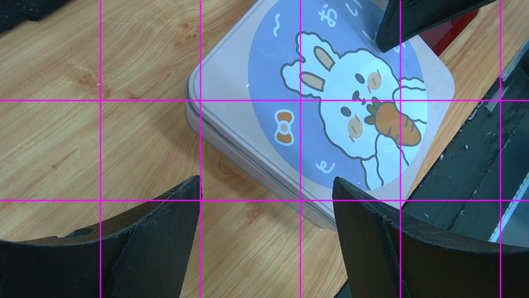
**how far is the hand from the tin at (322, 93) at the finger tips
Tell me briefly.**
91 millimeters from the fingertips.

